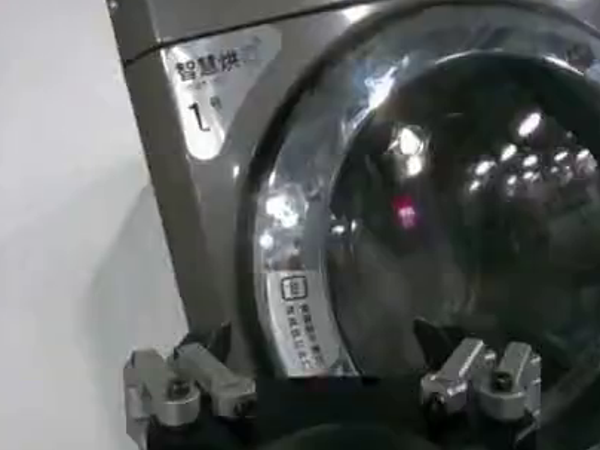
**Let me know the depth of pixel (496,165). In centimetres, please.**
~58.7 cm

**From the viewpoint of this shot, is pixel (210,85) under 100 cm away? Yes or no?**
yes

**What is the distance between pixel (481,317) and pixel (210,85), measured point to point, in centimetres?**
~41.2 cm

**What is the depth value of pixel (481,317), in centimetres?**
~59.0 cm

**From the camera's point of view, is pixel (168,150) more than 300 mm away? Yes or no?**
yes

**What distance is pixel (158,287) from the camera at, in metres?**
~1.298 m

